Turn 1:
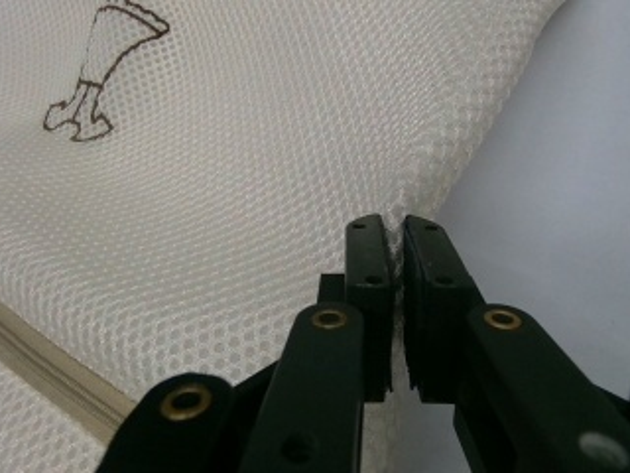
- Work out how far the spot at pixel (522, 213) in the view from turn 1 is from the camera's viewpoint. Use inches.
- 5.4 inches
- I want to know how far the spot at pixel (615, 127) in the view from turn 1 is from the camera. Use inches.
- 5.7 inches
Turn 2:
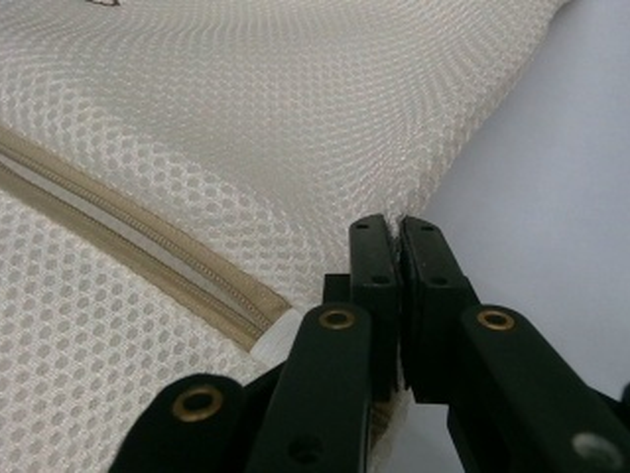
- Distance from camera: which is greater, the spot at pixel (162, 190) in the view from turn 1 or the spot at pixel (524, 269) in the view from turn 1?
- The spot at pixel (162, 190) in the view from turn 1
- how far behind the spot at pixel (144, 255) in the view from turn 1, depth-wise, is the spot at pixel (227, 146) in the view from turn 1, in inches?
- 1.1 inches
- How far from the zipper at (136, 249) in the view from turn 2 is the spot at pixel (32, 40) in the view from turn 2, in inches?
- 4.6 inches
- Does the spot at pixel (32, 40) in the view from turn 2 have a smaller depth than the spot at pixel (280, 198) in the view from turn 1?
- Nope
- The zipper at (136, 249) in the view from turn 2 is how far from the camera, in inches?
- 5.2 inches
